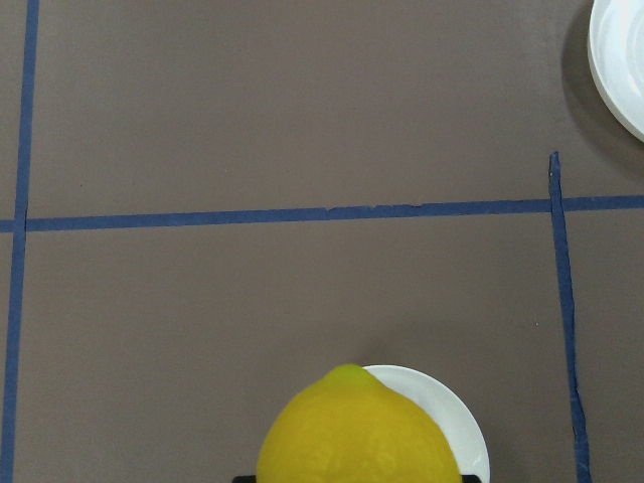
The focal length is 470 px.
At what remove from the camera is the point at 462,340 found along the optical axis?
0.333m

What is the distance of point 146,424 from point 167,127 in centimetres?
22.4

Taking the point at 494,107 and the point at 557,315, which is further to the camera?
the point at 494,107

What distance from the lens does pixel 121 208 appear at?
360 mm

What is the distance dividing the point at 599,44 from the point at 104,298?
41.5 centimetres

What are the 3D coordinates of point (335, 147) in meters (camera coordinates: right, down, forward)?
(0.010, -0.073, 0.357)

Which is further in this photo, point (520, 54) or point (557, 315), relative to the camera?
point (520, 54)

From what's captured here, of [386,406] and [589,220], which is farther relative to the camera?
[589,220]

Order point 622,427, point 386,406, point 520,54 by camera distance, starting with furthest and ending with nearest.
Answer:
1. point 520,54
2. point 622,427
3. point 386,406

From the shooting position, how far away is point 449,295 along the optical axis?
1.109ft

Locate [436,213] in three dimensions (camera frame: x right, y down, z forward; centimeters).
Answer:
(8.5, -2.2, 34.6)

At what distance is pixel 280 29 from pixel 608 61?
0.249 metres

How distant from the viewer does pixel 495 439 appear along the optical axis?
323mm

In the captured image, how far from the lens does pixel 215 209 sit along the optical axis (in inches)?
14.01

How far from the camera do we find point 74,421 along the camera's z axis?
34.1 centimetres

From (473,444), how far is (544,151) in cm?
21.5

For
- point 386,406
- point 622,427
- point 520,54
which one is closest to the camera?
point 386,406

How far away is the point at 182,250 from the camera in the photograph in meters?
0.353

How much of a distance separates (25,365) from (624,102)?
484 mm

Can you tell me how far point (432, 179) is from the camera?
349 mm

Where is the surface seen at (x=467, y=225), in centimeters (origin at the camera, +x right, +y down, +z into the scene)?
(10.7, -1.3, 34.4)

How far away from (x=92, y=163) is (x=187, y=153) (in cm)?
7.6

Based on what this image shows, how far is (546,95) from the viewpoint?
13.90 inches
